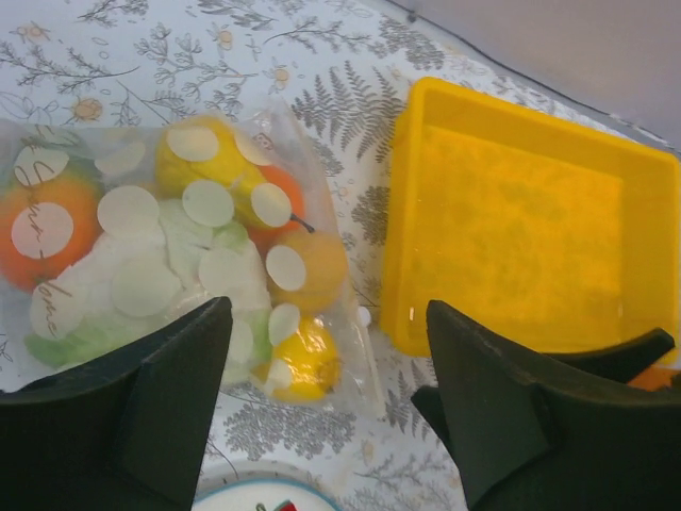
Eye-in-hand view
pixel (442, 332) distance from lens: 12.9 centimeters
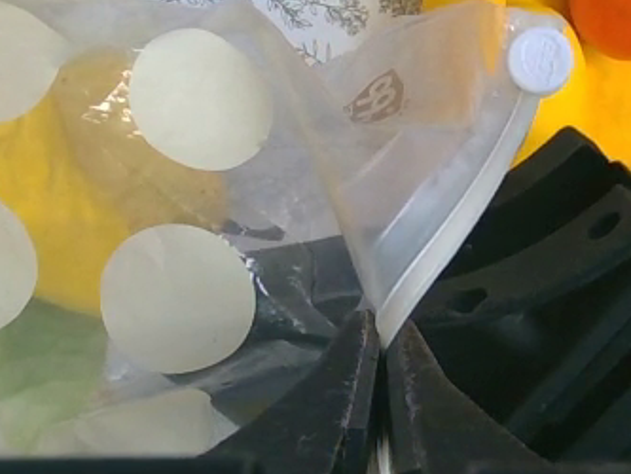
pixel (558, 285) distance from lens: 14.9 centimeters
